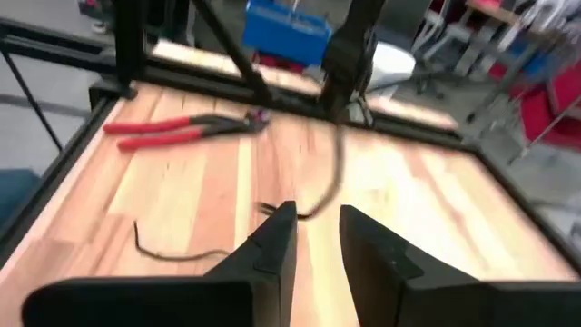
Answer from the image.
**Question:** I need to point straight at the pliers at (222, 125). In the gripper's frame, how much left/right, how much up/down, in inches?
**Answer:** Move 4.6in to the left and 1.8in down.

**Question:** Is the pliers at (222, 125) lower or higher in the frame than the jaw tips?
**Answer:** In the frame, the pliers at (222, 125) appears higher than the jaw tips.

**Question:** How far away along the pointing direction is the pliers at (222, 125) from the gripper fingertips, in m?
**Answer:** That'd be 0.344m.

